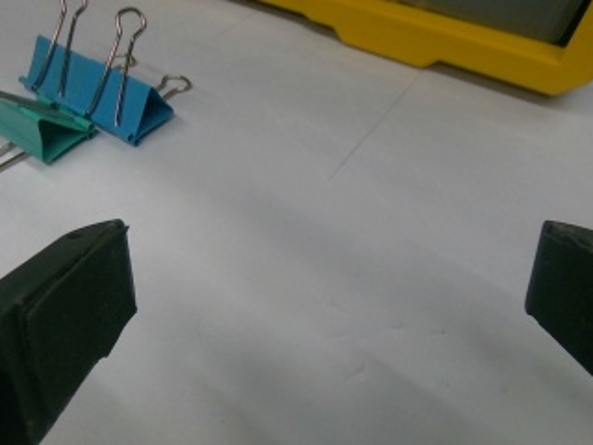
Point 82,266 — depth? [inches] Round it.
3 inches
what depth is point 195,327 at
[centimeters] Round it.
13 centimeters
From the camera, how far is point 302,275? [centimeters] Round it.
14 centimeters
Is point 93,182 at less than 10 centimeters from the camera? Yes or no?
No
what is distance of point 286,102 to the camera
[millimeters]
206 millimeters
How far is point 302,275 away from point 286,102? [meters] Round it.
0.10 meters
